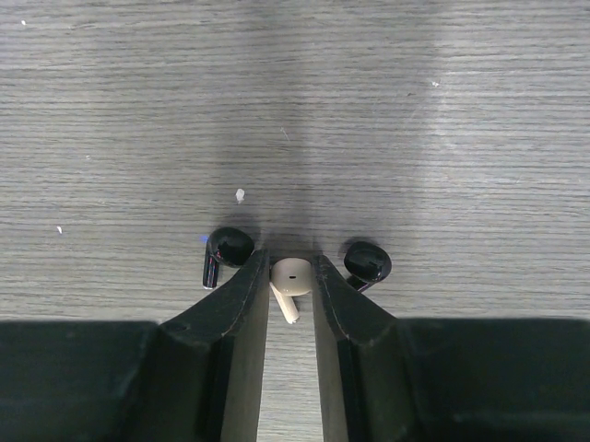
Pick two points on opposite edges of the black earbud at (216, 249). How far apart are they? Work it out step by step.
Actual size ≈ 1.4 cm
Edges: (208, 238), (230, 266)
Size in pixels = √((230 − 208)² + (266 − 238)²) = 36 px
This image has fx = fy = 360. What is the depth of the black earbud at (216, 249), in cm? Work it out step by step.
Depth = focal length × actual size / size in pixels = 360 × 1.4 / 36 = 14.0 cm
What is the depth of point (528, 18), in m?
0.12
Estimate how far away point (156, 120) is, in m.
0.13
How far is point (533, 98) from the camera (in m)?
0.12
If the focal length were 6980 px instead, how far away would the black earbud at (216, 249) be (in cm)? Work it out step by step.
Depth = focal length × actual size / size in pixels = 6980 × 1.4 / 36 = 271.4 cm
